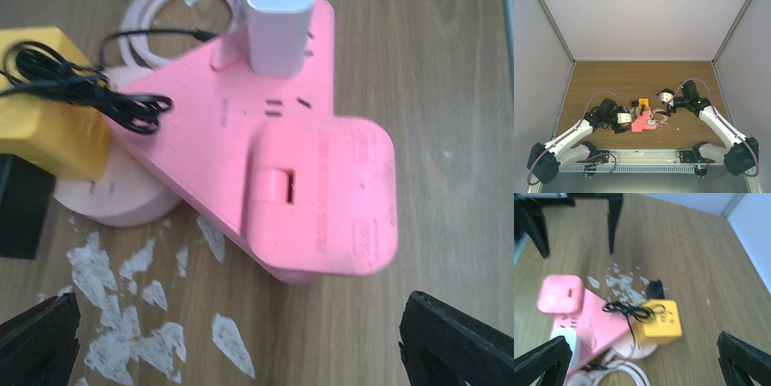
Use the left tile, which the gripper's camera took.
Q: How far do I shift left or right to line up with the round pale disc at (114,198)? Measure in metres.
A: left: 0.070 m
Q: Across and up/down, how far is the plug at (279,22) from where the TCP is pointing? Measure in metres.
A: right: 0.017 m / up: 0.074 m
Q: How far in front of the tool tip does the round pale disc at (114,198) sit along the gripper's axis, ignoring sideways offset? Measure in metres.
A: 0.105 m
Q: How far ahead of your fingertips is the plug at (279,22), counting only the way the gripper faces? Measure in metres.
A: 0.084 m
